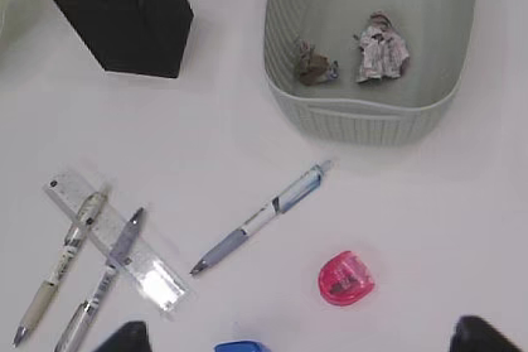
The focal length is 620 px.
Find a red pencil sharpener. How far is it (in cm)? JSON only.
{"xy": [345, 280], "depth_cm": 48.0}
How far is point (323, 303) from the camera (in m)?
0.491
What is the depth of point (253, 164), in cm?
53.6
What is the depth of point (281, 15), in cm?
51.1
